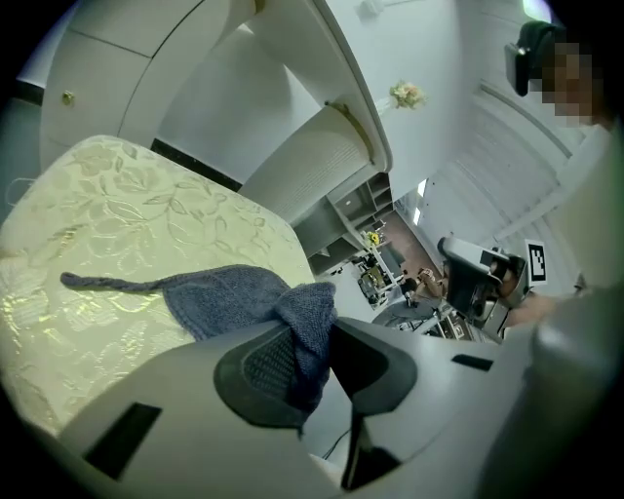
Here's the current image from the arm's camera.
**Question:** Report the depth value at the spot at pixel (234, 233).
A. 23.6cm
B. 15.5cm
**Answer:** B.

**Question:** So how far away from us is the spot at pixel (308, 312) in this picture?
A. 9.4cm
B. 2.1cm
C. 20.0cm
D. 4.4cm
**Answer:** A.

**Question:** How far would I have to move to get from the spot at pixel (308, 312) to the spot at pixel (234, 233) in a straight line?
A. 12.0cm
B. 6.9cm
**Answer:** A.

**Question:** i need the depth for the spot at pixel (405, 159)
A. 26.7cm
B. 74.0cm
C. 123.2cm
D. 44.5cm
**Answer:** C.

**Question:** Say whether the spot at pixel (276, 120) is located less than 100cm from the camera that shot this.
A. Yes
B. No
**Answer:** A.

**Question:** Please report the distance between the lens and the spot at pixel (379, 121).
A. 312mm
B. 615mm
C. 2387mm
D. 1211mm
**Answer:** A.

